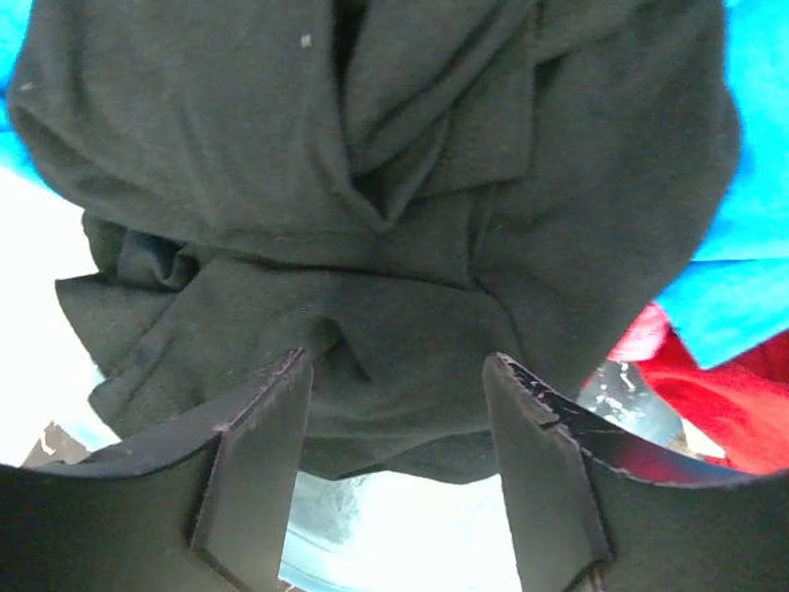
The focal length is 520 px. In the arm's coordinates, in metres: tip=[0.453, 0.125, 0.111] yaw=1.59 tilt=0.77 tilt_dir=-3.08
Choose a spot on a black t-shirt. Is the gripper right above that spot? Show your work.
Black t-shirt: at (375, 243)
Spot straight below the gripper: (398, 364)
Offset right in the image ≈ -0.006 m
Offset up in the image ≈ 0.035 m
Image right, in the arm's axes = (cos(yaw), sin(yaw)) = (cos(1.59), sin(1.59)) = (-0.019, 1.000)
Image up, in the arm's axes = (-sin(yaw), cos(yaw)) = (-1.000, -0.019)
Move = offset right × image right + offset up × image up = -0.006 × (-0.019, 1.000) + 0.035 × (-1.000, -0.019) = (-0.035, -0.007) m
Target = tip + move = (0.453, 0.125) + (-0.035, -0.007) = (0.418, 0.118) m
Distance to move = √((-0.035)² + (-0.007)²) = 0.036 m
Lined up (within 0.02 m)? 0.036 ≥ 0.02, so no
